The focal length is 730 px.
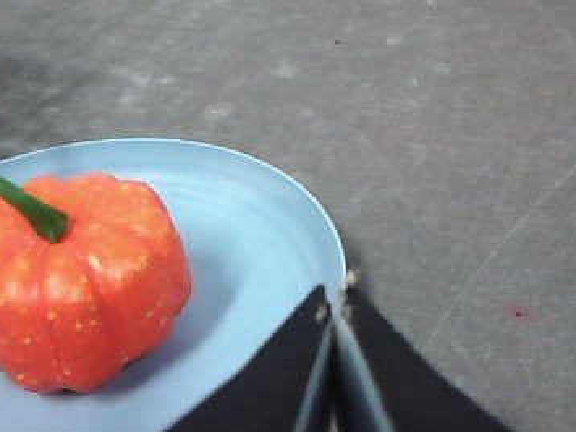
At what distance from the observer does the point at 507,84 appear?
44.2 centimetres

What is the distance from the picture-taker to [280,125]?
415 millimetres

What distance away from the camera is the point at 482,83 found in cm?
44.6

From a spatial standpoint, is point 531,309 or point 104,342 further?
point 531,309

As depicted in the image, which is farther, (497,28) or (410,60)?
(497,28)

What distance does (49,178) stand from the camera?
0.932 ft

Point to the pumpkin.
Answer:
(72, 279)

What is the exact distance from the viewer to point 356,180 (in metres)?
0.37

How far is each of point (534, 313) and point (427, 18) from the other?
11.90 inches

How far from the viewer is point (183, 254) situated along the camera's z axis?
27.4 centimetres

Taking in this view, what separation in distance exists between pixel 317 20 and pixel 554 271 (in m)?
0.30

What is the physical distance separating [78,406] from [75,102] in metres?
0.23

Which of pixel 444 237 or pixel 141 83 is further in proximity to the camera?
pixel 141 83

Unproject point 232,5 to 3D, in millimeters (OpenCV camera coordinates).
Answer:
(-44, -164, 563)

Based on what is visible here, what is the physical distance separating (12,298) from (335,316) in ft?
0.52

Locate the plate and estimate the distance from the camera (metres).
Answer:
[240, 212], 0.341 metres

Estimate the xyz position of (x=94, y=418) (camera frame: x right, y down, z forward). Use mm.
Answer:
(-66, 69, 263)

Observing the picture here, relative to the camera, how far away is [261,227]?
33.2 cm

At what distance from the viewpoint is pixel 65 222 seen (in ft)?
0.84
